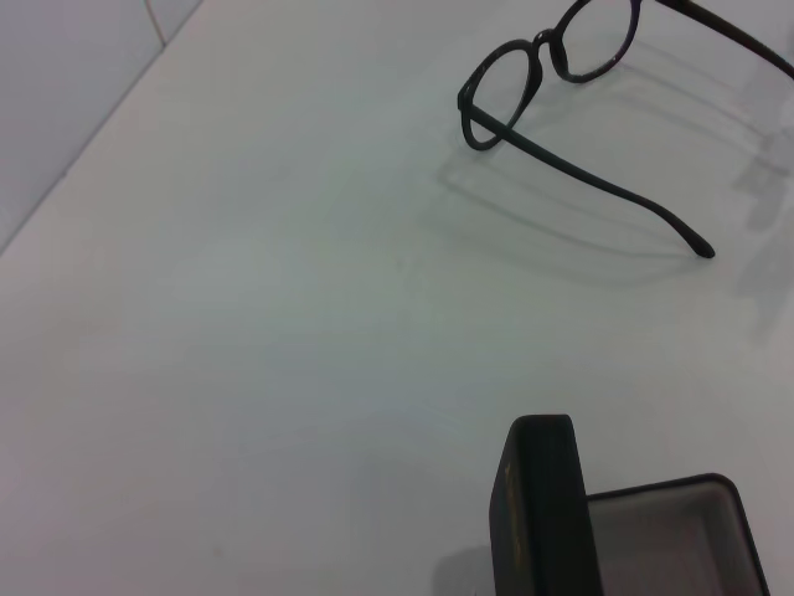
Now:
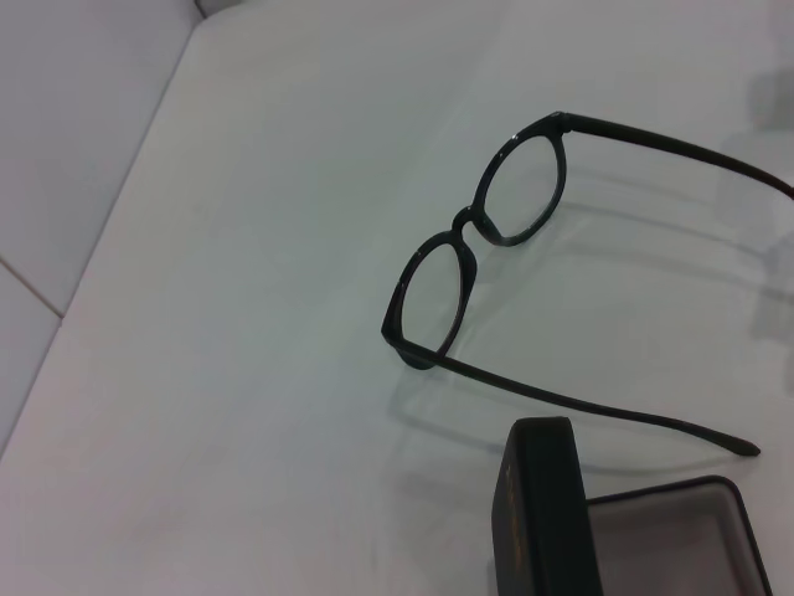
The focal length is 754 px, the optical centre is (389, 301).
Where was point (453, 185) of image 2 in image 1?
[533, 29]
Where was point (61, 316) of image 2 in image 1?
[164, 44]
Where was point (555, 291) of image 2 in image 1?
[594, 124]
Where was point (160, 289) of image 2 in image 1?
[257, 46]
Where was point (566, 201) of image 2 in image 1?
[625, 62]
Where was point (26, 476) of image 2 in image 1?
[119, 153]
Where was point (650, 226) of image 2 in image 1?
[685, 96]
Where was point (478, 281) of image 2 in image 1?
[536, 98]
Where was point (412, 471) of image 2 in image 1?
[444, 217]
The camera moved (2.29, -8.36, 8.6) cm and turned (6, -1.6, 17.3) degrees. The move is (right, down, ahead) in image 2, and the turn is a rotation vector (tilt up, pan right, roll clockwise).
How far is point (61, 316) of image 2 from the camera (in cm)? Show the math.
In image 1: (164, 44)
Lens distortion: small
Without the rotation = (164, 44) rotated by (-6, 1.6, -17.3) degrees = (139, 202)
Parallax in y = 202 − 316 = -114 px
Pixels from centre = 202 − 301 = -99 px
Depth = (focal length × move down − pixels from centre × move ahead) ÷ parallax = (754 × (-8.36) − (-99) × 8.6) ÷ (-114) = (-6303.44 − (-851.4)) ÷ (-114) = -5452.04 ÷ (-114) = 47.8 cm
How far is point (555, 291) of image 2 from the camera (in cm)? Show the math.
In image 1: (594, 124)
Lens distortion: small
Without the rotation = (594, 124) rotated by (-6, 1.6, -17.3) degrees = (562, 149)
Parallax in y = 149 − 291 = -142 px
Pixels from centre = 149 − 301 = -152 px
Depth = (focal length × move down − pixels from centre × move ahead) ÷ parallax = (754 × (-8.36) − (-152) × 8.6) ÷ (-142) = (-6303.44 − (-1307.2)) ÷ (-142) = -4996.24 ÷ (-142) = 35.2 cm
